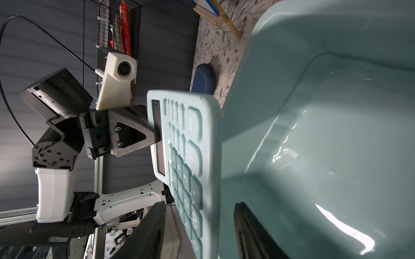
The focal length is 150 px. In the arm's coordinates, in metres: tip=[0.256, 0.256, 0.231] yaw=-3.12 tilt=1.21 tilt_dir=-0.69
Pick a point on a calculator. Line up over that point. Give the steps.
Calculator: at (190, 152)
Where the gripper would land: (351, 184)
Error right in the image ≈ 0.006 m (measured in the arm's xy plane; from this camera angle, the point appears left of the landing spot)
Error up in the image ≈ 0.034 m
Image right, in the arm's axes = (cos(yaw), sin(yaw)) = (cos(-3.12), sin(-3.12)) = (-1.000, -0.022)
Image up, in the arm's axes = (-sin(yaw), cos(yaw)) = (0.022, -1.000)
Move = error right · image right + error up · image up = 0.006 · (-1.000, -0.022) + 0.034 · (0.022, -1.000) = (-0.005, -0.034) m
Target = tip + move = (0.256, 0.256) + (-0.005, -0.034) = (0.251, 0.222) m
Length of the move = √((-0.005)² + (-0.034)²) = 0.034 m
Lined up already (within 0.02 m)? 0.034 ≥ 0.02, so no
